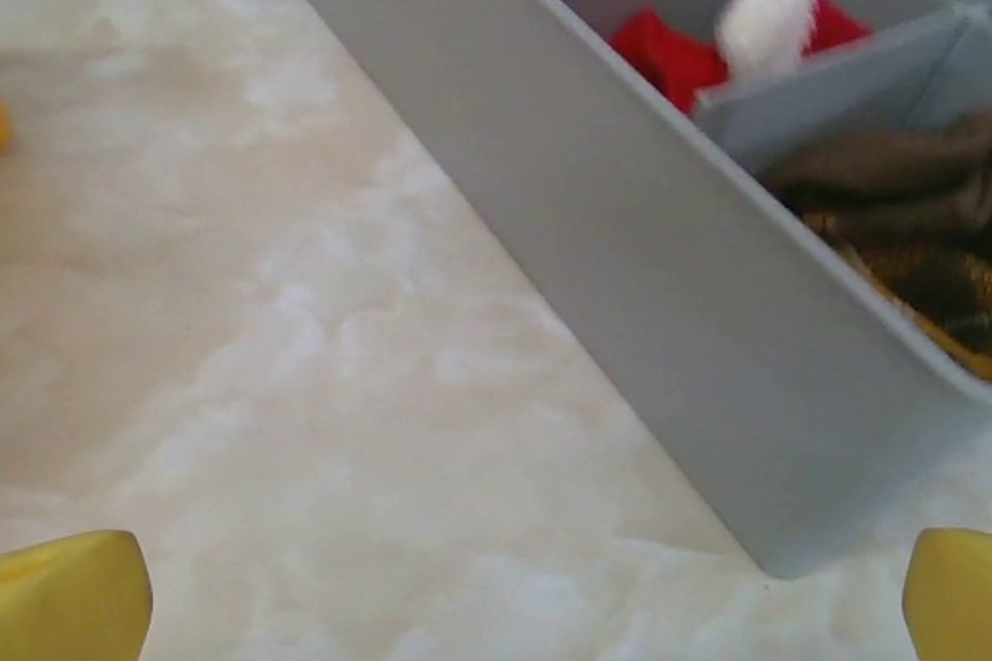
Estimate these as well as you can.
[request] How far off is the grey plastic divided tray at column 545, row 252 from whoever took this picture in inches?
[reply] 7.4
[request] How far does the grey plastic divided tray at column 545, row 252 sit to either side of the jaws in inches? Positive means right.
[reply] 0.2
